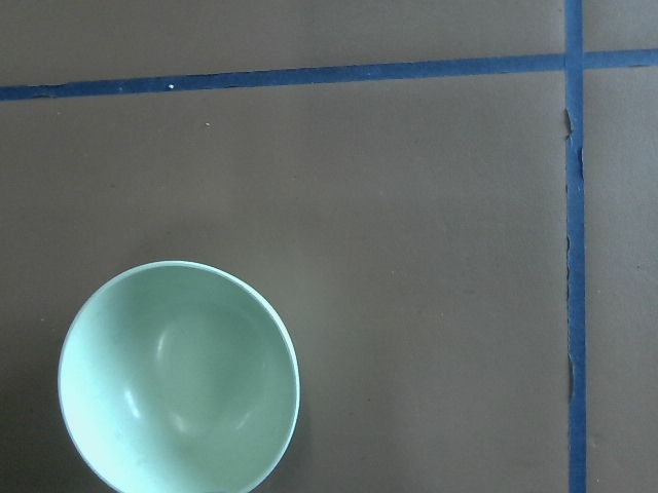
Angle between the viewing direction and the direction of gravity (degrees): 6°
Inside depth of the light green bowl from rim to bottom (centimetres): 4.2 centimeters
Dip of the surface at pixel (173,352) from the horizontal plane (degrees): 5°
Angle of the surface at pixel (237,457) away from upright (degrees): 31°
